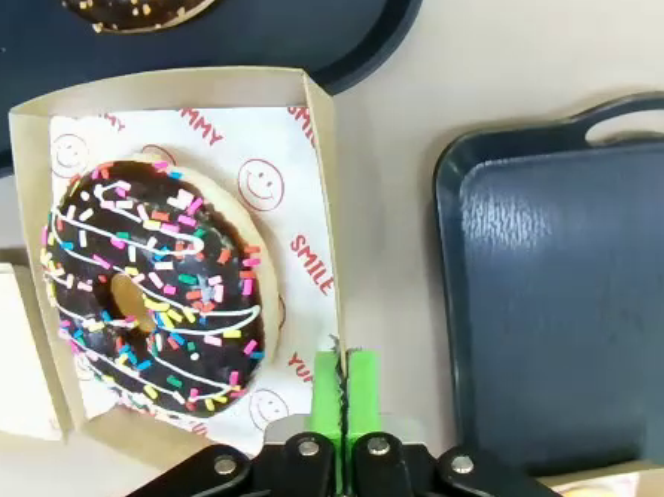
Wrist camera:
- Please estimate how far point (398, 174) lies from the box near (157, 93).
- 18.5 cm
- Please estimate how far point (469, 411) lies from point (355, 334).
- 9.3 cm
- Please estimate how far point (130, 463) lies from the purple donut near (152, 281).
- 27.5 cm
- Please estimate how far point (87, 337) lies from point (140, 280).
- 3.7 cm
